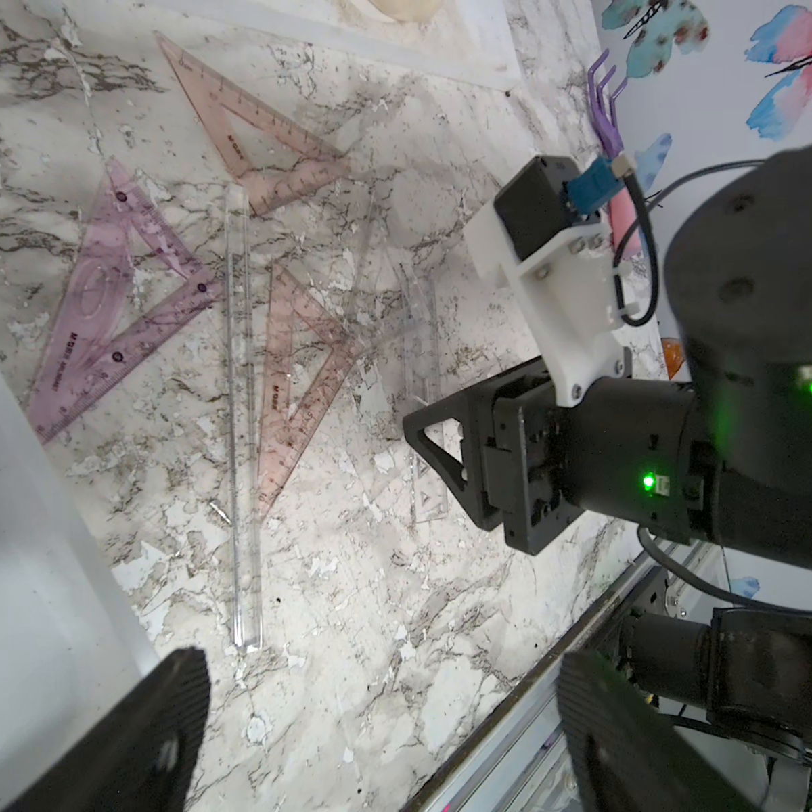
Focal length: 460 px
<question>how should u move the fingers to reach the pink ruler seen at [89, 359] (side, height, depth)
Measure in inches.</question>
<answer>Left 4.8 in, up 0.8 in, forward 4.6 in.</answer>
